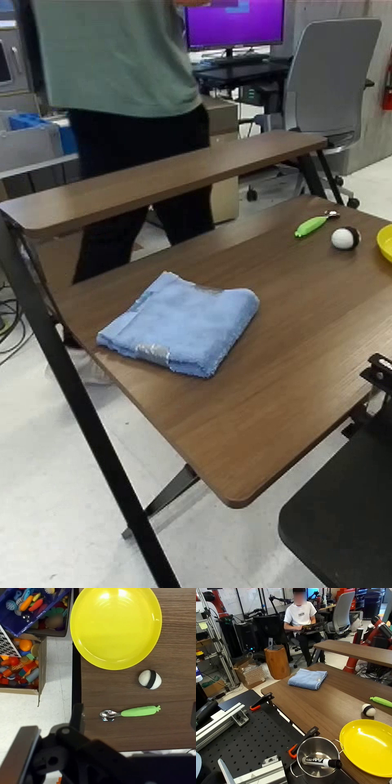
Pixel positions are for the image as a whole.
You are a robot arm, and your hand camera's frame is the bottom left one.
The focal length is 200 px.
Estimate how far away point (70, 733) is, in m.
0.11
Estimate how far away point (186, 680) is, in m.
0.47
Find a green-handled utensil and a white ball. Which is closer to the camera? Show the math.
Green-handled utensil: at (140, 711), depth ≈ 48.3 cm
White ball: at (145, 678), depth ≈ 42.3 cm
Comparison: 42.3 < 48.3
Answer: white ball
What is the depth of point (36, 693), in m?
0.99
